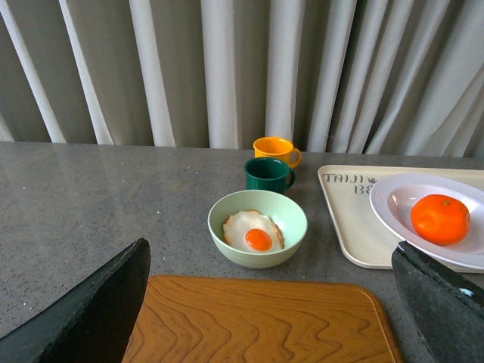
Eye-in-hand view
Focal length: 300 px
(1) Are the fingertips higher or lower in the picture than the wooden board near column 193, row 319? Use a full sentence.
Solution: The fingertips are higher in the picture.
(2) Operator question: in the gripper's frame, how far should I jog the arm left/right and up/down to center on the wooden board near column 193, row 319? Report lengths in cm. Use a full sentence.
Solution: Aligning the claw with the wooden board near column 193, row 319 in the tool frame takes 5.9 centimeters left and 21.0 centimeters down.
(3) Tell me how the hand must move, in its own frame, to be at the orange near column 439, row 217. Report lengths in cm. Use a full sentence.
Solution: Using the gripper's own axes, the move from the fingertips to the orange near column 439, row 217 is 26.0 centimeters right, 17.0 centimeters down and 25.2 centimeters forward.
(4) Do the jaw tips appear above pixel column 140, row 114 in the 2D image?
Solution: Nope.
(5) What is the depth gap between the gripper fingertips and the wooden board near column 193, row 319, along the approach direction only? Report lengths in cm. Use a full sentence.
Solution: In the pointing direction, the distance still to close between the jaws and the wooden board near column 193, row 319 is 12.6 centimeters.
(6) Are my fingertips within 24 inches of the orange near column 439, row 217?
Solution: Yep
